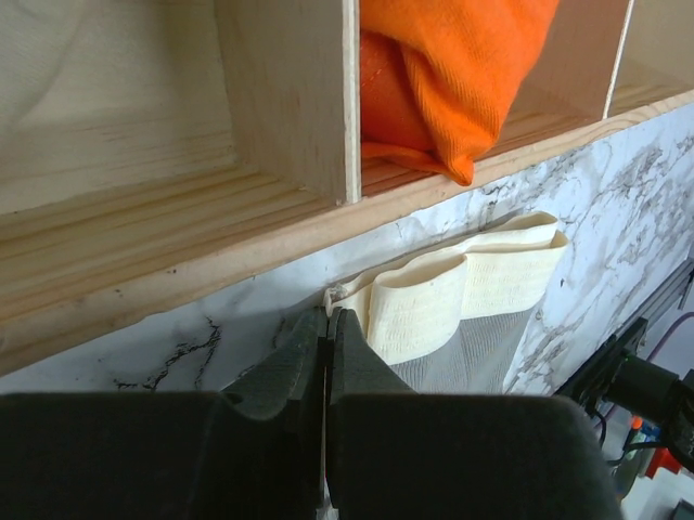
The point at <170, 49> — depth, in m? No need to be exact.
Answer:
roughly 0.09 meters
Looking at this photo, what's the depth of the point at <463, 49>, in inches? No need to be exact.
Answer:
roughly 3 inches
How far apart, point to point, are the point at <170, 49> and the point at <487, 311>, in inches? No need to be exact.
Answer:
roughly 7 inches
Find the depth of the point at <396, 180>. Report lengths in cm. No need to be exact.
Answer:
roughly 9 centimeters
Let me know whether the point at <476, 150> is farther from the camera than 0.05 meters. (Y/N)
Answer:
Y
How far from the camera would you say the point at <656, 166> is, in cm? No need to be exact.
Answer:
roughly 37 centimeters
